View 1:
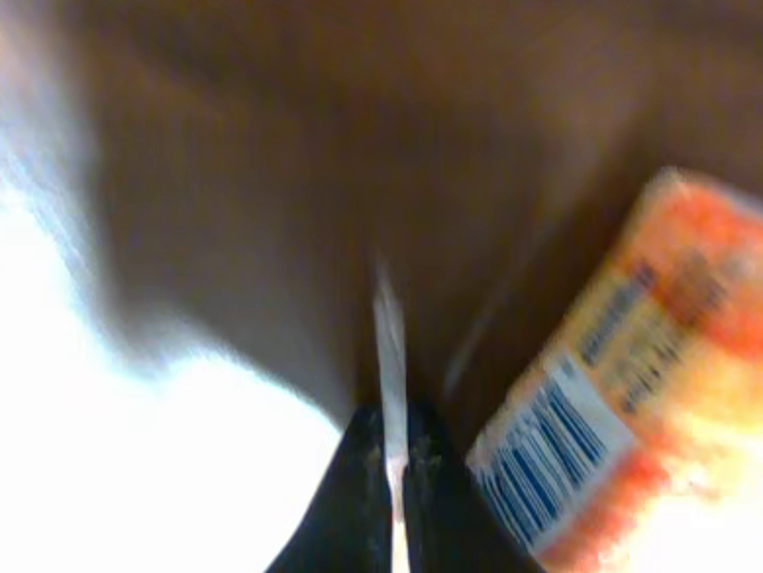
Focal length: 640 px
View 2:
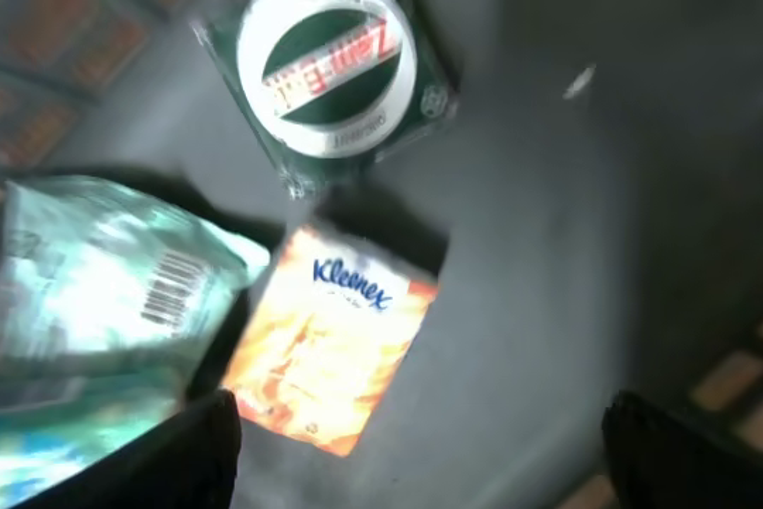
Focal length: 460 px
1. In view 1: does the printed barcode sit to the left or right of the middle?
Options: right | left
right
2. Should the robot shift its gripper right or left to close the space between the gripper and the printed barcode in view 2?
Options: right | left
left
